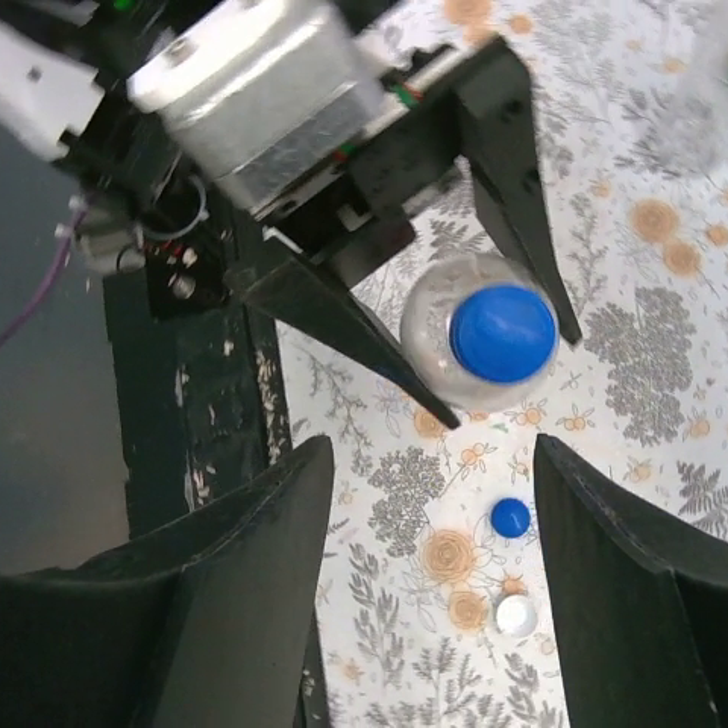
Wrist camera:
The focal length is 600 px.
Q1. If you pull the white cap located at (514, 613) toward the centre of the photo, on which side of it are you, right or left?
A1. left

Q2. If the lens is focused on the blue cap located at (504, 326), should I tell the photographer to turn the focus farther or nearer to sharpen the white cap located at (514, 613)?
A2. farther

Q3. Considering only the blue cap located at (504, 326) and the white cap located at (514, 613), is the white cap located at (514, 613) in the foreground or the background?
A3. the background

